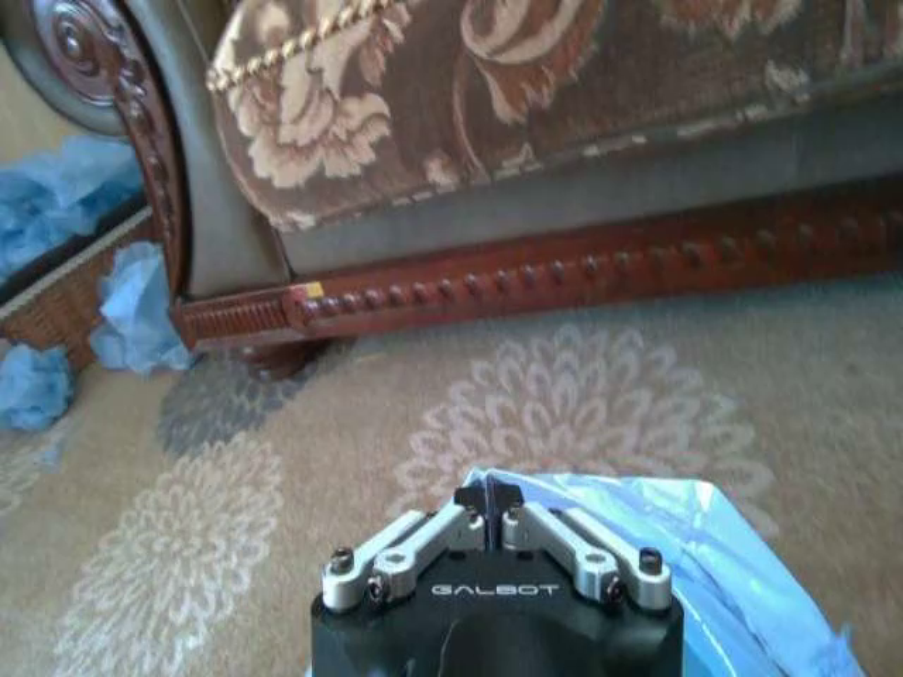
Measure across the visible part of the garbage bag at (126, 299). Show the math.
Actual span ≈ 28.2 cm
Endpoints: (115, 257), (147, 374)
Span in pixels = sqrt((147 - 115)^2 + (374 - 257)^2) = 121 px
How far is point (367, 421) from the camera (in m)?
0.727
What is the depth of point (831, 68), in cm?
36.9
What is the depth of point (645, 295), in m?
0.586
